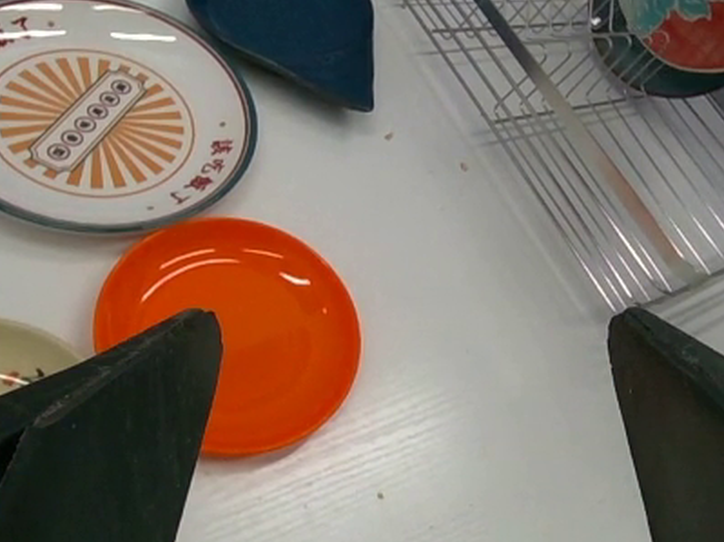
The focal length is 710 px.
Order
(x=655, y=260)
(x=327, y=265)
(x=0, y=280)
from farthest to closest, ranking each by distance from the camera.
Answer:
(x=655, y=260)
(x=327, y=265)
(x=0, y=280)

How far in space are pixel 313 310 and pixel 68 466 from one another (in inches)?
13.96

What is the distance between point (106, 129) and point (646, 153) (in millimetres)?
492

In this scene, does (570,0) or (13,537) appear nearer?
(13,537)

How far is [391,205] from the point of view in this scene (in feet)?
1.732

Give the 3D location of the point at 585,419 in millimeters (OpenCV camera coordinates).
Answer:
(157, 104, 488)

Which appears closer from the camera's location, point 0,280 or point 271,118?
point 0,280

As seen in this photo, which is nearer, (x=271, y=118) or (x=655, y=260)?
(x=271, y=118)

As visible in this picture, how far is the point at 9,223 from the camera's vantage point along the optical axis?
425mm

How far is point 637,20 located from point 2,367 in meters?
0.602

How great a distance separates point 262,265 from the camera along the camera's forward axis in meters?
0.456

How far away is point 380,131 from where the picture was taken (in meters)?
0.564

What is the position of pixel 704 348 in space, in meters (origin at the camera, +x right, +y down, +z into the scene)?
(0.055, 0.013, 0.110)

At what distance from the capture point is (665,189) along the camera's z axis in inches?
25.88

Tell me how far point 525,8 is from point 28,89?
498 millimetres

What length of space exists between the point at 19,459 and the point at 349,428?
350 mm

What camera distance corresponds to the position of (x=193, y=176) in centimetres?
47.5

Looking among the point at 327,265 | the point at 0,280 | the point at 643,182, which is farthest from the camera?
the point at 643,182

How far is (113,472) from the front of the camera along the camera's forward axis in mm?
109

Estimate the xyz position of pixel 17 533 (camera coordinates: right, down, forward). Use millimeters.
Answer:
(-39, 30, 86)

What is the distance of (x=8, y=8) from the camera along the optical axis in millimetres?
479

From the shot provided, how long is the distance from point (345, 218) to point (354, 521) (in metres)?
0.206

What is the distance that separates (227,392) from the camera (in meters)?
0.408
